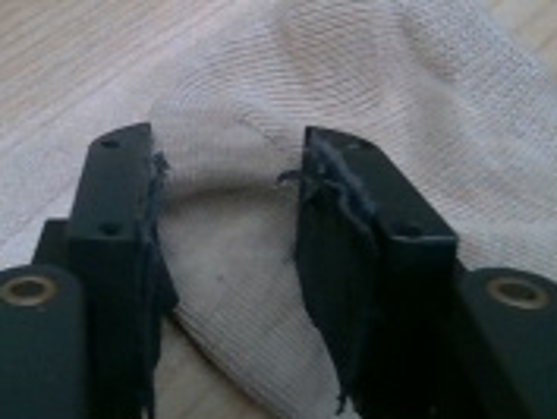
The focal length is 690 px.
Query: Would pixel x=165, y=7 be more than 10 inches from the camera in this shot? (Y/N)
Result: N
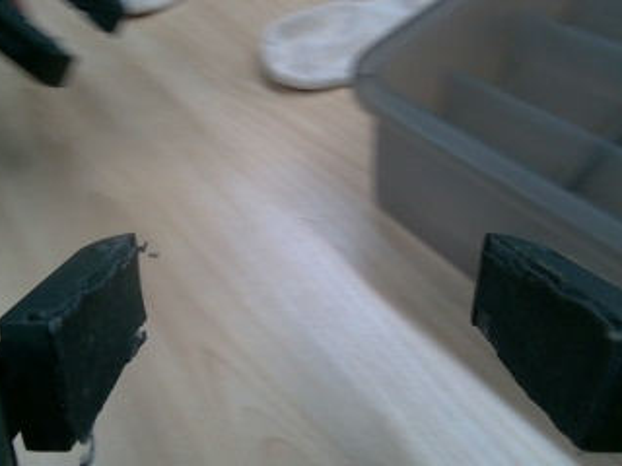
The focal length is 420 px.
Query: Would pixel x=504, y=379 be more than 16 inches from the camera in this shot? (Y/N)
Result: N
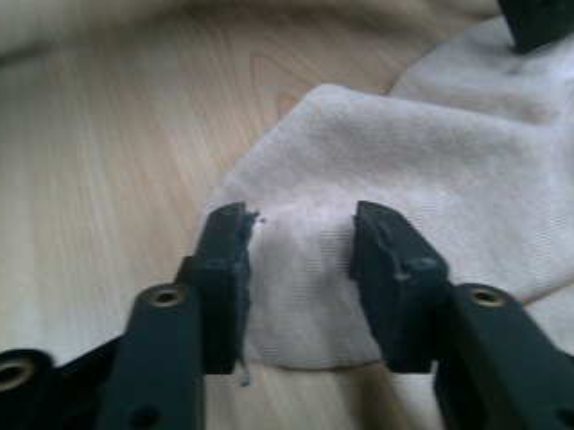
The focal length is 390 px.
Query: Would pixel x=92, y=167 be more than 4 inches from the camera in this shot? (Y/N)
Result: Y
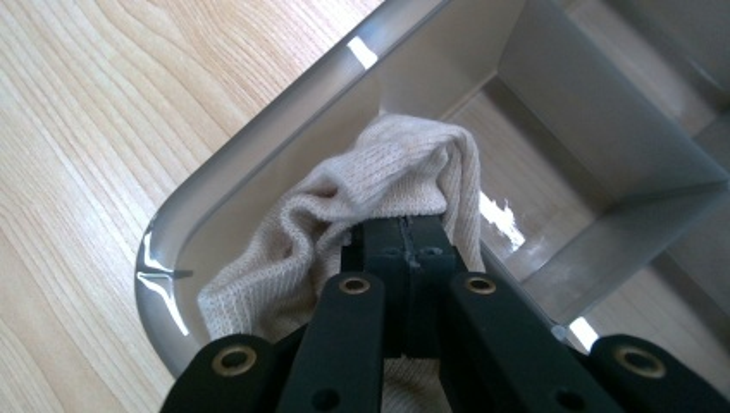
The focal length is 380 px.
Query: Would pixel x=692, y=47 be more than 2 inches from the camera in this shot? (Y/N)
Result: Y
